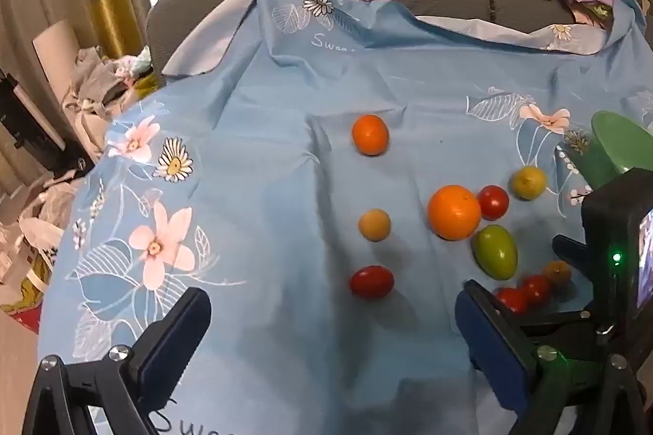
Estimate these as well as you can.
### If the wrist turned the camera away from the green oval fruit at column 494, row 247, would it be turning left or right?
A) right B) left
B

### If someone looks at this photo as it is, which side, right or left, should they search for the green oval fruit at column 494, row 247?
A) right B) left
A

